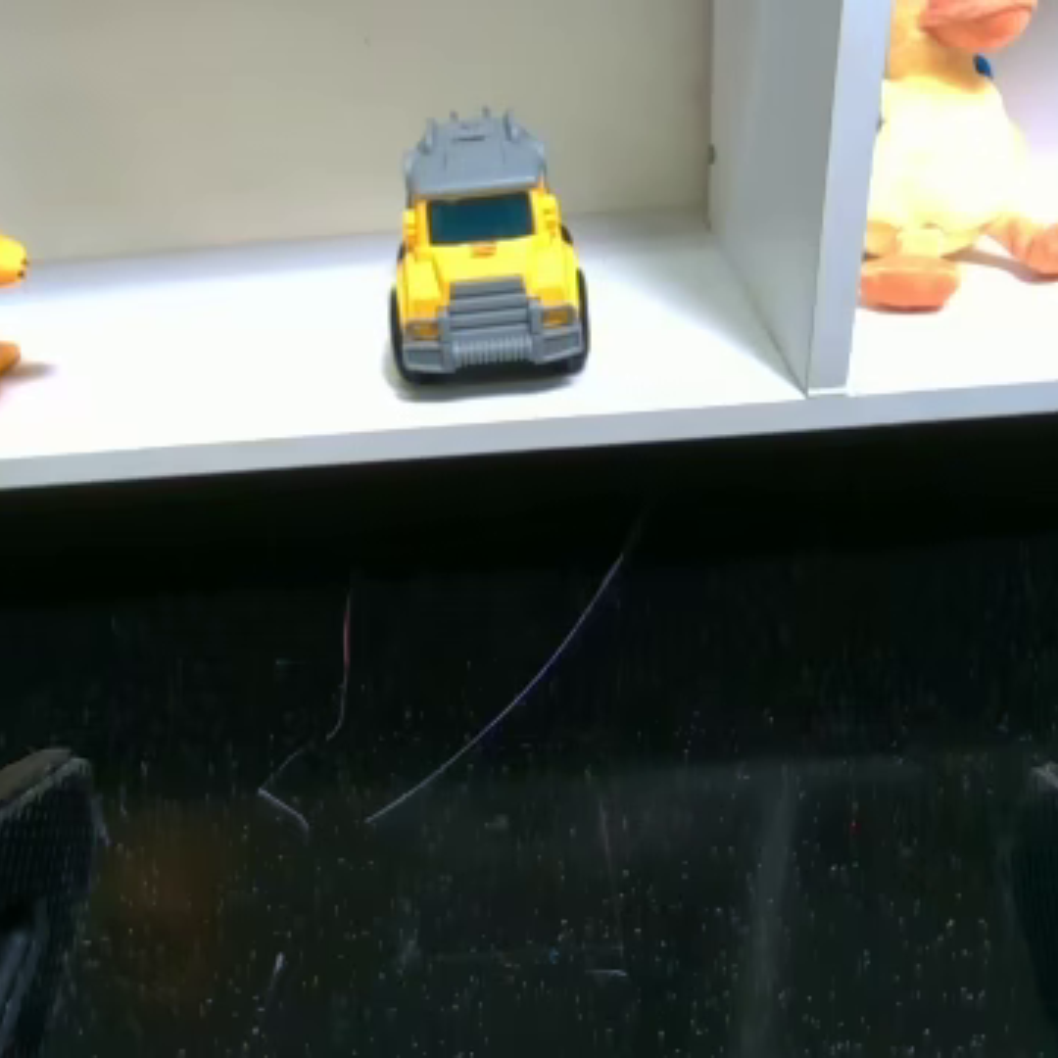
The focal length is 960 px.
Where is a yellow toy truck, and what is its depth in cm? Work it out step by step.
Position in the image: (492, 280)
Edges: (480, 119), (492, 371)
Apparent size = √((492 - 480)² + (371 - 119)²) = 252 px
Real size ≈ 7.4 cm
Depth = focal length · real size / apparent size = 960 · 7.4 / 252 = 28.2 cm
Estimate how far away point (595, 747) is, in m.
0.307
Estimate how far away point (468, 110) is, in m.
0.429
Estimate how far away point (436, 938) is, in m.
0.254
